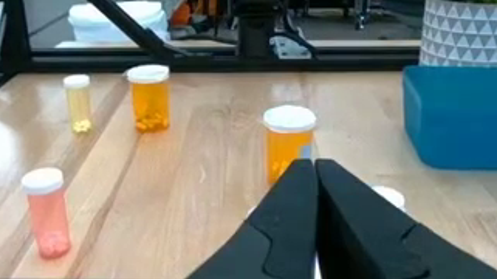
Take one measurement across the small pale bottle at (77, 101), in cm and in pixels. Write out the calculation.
True size ≈ 6.5 cm
Edges: (76, 74), (80, 132)
Size in the image = √((80 - 76)² + (132 - 74)²) = 58 px
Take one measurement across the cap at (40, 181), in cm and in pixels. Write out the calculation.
True size ≈ 2.7 cm
Edges: (22, 181), (62, 181)
Size in the image = 62 - 22 = 40 px
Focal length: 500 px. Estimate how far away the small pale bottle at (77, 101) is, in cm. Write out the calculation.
Depth = focal length × true size / size in the image = 500 × 6.5 / 58 = 56.0 cm
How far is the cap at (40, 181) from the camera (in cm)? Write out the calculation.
Depth = focal length × true size / size in the image = 500 × 2.7 / 40 = 33.8 cm
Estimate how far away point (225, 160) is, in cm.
49.8
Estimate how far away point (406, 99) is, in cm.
53.7
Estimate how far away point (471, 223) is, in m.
0.40
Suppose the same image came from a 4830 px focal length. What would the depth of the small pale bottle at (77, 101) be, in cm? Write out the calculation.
Depth = focal length × true size / size in the image = 4830 × 6.5 / 58 = 541.3 cm
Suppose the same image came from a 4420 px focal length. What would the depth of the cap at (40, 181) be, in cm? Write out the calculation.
Depth = focal length × true size / size in the image = 4420 × 2.7 / 40 = 298.4 cm
